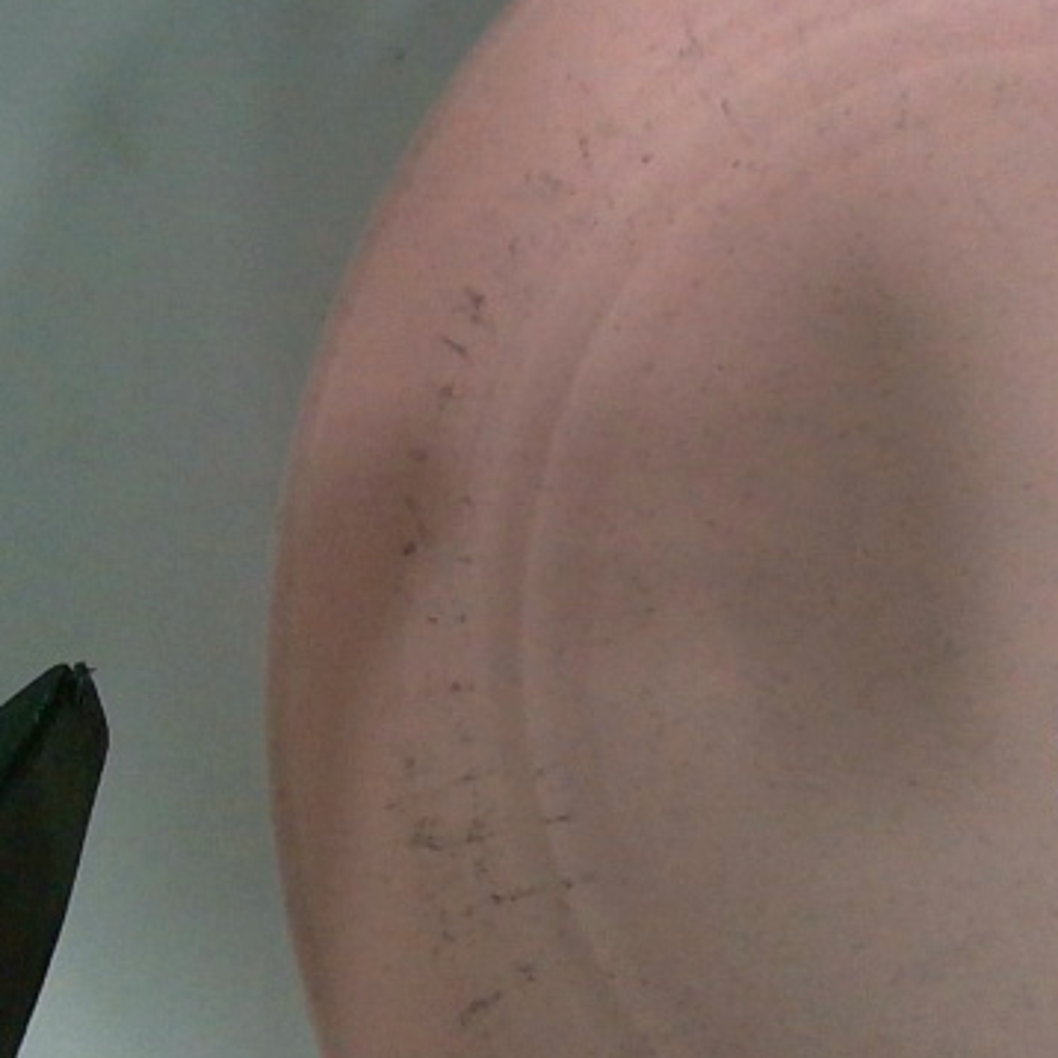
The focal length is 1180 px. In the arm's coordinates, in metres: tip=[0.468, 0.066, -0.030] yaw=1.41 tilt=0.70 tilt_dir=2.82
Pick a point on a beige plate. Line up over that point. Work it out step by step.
Beige plate: pixel (861, 335)
Spot straight below the gripper: (479, 663)
Gap right in the picture ~ 0.049 m
Gap up in the picture ~ 0.041 m
Picture right, in the arm's axes = (cos(yaw), sin(yaw)) = (cos(1.41), sin(1.41)) = (0.160, 0.987)
Picture up, in the arm's axes = (-sin(yaw), cos(yaw)) = (-0.987, 0.160)
Move = gap right * picture right + gap up * picture up = 0.049 * (0.160, 0.987) + 0.041 * (-0.987, 0.160) = (-0.033, 0.055) m
Goal = tip + move = (0.468, 0.066) + (-0.033, 0.055) = (0.435, 0.121) m
Distance to move = sqrt((-0.033)**2 + 0.055**2) = 0.064 m
Lined up already (within 0.02 m)? 0.064 >= 0.02, so no
